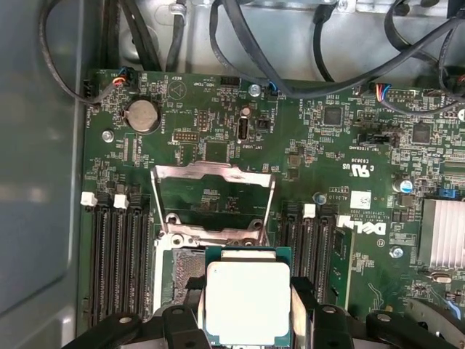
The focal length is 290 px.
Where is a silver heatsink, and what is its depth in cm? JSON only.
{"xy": [443, 227], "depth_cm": 17.7}
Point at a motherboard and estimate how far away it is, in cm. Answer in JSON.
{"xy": [367, 177], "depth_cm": 18.8}
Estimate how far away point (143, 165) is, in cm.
19.1
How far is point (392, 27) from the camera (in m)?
0.171
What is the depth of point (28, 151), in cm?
14.5
